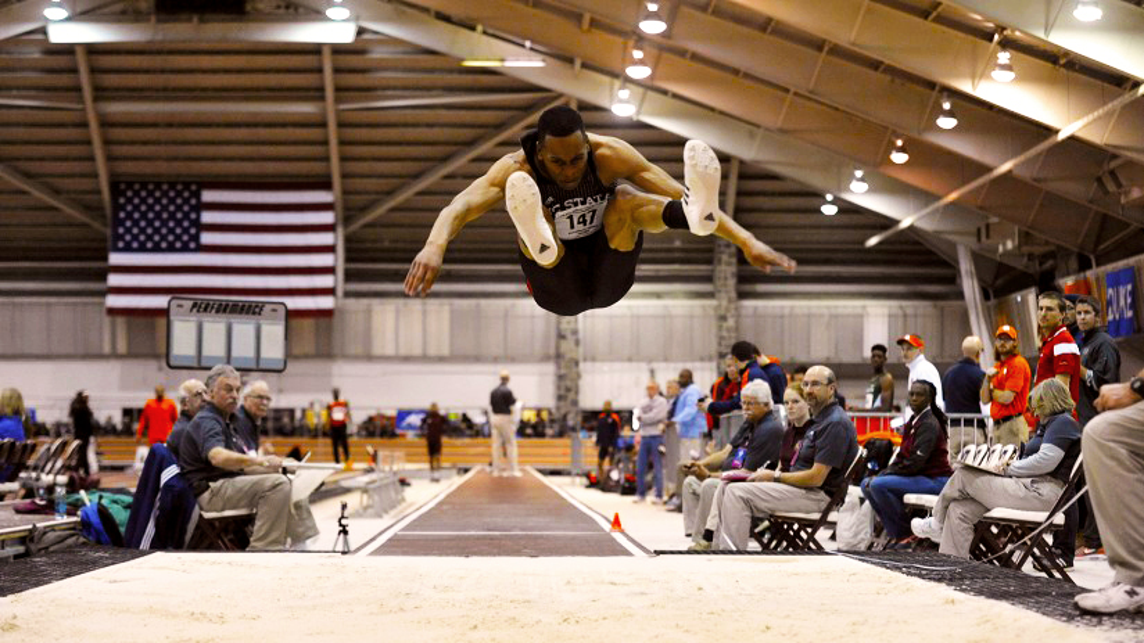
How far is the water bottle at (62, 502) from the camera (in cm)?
1012.1
